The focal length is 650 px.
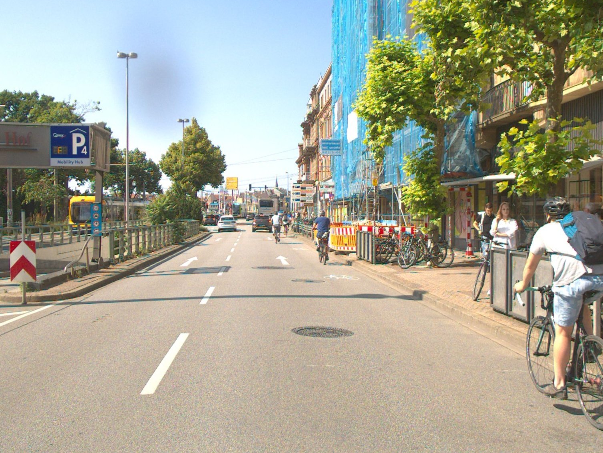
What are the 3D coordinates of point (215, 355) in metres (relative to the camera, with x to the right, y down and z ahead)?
(-0.95, 1.37, 7.19)

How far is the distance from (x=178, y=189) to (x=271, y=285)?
2077 inches

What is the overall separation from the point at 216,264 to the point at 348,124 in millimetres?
22613

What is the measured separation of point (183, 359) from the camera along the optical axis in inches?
275

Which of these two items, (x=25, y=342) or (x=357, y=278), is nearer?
(x=25, y=342)

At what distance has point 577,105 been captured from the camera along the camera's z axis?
16.7 m

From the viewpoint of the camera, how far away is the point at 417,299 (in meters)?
12.7

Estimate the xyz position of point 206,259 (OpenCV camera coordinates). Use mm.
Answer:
(-3592, 1172, 24328)

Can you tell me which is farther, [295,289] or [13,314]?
[295,289]

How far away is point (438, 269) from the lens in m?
17.8

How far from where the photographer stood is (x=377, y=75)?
18.1 metres

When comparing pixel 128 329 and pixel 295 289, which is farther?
pixel 295 289

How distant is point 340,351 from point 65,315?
5448 mm

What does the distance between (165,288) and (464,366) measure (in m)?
8.74

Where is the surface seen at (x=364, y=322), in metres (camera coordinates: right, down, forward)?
(0.93, 1.36, 9.71)

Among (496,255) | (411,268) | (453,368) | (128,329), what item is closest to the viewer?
(453,368)

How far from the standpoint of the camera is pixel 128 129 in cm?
4599

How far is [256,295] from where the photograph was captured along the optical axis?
1290cm

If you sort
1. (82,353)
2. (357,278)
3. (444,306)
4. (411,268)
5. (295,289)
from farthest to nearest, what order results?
1. (411,268)
2. (357,278)
3. (295,289)
4. (444,306)
5. (82,353)

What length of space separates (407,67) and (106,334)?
12.3 m

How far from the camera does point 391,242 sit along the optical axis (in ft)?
68.6

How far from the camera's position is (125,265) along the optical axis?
20.0m

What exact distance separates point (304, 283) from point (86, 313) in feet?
18.9
